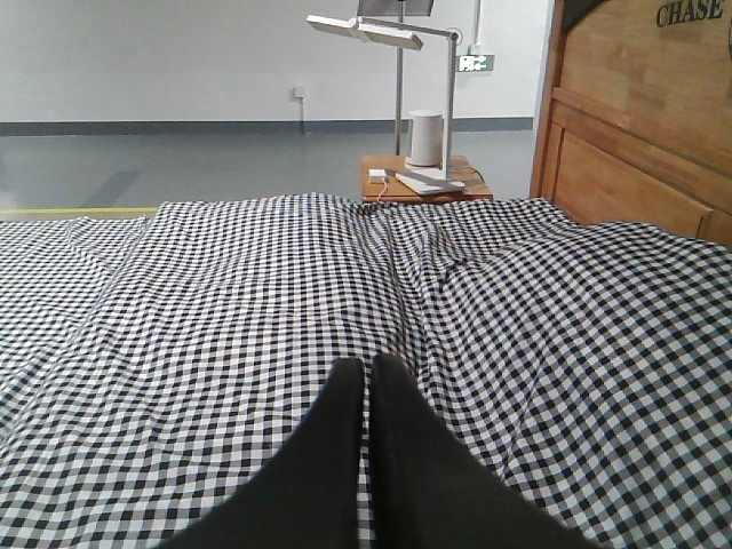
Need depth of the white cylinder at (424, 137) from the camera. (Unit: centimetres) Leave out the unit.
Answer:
196.5
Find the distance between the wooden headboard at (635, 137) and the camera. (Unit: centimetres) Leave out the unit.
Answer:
116.6
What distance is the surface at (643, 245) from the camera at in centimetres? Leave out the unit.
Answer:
84.0
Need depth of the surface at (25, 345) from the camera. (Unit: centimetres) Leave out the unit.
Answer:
97.5
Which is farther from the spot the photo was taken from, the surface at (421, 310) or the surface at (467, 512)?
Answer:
surface at (421, 310)
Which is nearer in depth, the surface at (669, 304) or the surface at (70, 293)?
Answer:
surface at (669, 304)
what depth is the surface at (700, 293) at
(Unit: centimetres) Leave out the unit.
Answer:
68.2
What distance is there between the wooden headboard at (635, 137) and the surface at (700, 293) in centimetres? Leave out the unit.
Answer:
58.2
